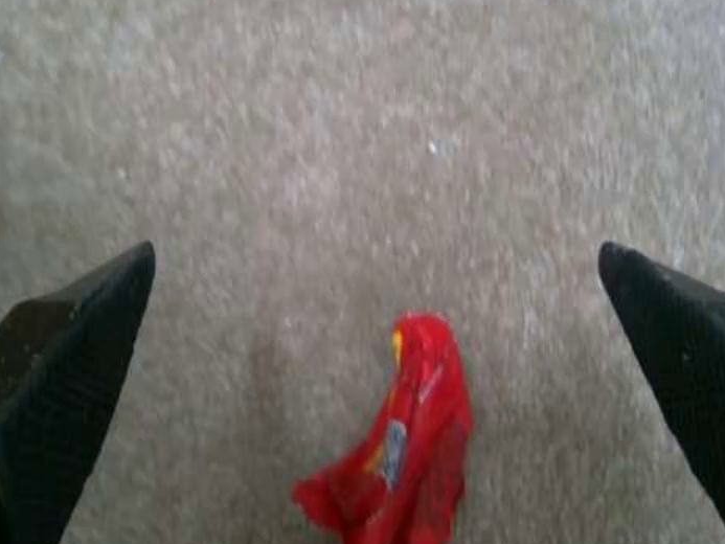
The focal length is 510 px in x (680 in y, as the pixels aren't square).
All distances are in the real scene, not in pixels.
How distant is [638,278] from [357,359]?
0.280 ft

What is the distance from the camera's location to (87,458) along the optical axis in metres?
0.091

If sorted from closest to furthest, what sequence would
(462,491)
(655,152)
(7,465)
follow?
1. (7,465)
2. (462,491)
3. (655,152)

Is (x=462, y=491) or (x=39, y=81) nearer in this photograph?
(x=462, y=491)

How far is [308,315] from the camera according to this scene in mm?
173

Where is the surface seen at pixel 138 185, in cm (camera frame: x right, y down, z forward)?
(-8.5, -2.5, 18.8)

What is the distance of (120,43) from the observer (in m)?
0.214

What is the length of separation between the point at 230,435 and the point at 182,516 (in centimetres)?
2.2

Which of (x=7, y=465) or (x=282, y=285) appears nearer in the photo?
(x=7, y=465)

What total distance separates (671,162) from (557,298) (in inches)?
2.68

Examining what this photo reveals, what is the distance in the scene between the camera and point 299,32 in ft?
0.719

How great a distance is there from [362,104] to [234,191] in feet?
0.191

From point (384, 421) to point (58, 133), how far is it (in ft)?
0.505

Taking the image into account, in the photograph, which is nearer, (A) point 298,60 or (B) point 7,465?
(B) point 7,465

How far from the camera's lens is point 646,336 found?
109mm

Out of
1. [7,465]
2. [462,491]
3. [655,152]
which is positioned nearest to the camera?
[7,465]

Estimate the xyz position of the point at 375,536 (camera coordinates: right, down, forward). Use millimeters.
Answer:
(3, 54, 142)

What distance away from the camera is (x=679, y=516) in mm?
155

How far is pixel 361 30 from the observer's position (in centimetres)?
22.0

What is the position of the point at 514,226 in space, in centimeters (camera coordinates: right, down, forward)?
(5.5, -1.2, 18.8)

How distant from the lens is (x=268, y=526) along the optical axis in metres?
0.151

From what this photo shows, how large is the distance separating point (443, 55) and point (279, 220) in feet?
0.295

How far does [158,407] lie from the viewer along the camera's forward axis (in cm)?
16.1
